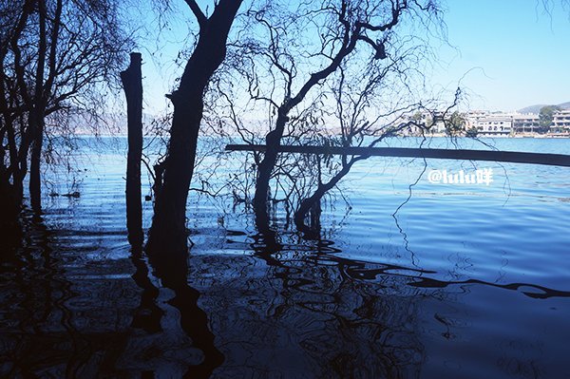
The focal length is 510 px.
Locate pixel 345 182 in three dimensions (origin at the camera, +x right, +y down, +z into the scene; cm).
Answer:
(278, -31, 2333)

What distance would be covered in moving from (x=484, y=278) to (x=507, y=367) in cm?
284

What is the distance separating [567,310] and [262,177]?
7.60m

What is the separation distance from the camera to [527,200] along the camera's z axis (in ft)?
53.3

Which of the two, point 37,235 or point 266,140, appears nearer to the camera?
point 37,235

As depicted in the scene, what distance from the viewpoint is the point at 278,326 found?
464cm

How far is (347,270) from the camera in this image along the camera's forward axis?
6895mm

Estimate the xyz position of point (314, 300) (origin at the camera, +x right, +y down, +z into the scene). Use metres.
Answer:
(0.32, 1.20, 5.45)

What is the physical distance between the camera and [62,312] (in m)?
4.86

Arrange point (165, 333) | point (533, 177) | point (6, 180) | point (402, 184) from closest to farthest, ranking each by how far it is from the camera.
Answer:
1. point (165, 333)
2. point (6, 180)
3. point (402, 184)
4. point (533, 177)

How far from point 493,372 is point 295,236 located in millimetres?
6067

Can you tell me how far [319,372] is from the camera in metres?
3.69

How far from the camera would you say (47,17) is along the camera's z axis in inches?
419

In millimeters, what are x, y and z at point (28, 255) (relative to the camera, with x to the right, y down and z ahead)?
(-3816, 974, 7516)

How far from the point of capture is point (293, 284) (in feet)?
20.1

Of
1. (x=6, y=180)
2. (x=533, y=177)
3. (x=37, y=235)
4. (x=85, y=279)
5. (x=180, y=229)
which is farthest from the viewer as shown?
(x=533, y=177)

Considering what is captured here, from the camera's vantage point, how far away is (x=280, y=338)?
14.2 ft

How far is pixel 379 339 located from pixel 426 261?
3448 mm

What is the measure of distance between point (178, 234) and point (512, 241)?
5920 millimetres

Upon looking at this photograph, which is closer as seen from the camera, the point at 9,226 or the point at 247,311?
the point at 247,311

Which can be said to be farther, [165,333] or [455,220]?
[455,220]

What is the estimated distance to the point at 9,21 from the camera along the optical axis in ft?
34.0

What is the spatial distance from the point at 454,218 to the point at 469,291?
6.40 meters
